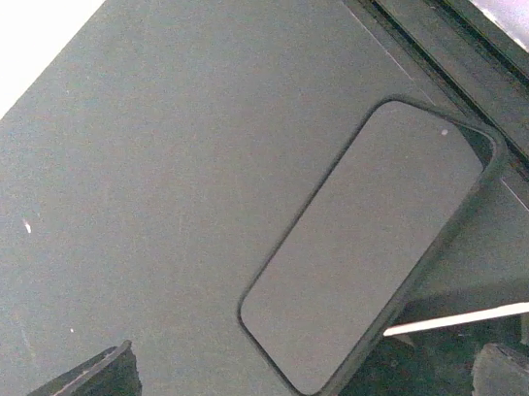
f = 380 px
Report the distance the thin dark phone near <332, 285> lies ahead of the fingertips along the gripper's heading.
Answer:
90 millimeters forward.
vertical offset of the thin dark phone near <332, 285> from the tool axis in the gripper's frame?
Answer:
36 millimeters down.
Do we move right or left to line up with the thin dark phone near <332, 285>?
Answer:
right
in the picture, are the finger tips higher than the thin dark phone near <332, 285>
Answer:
No.
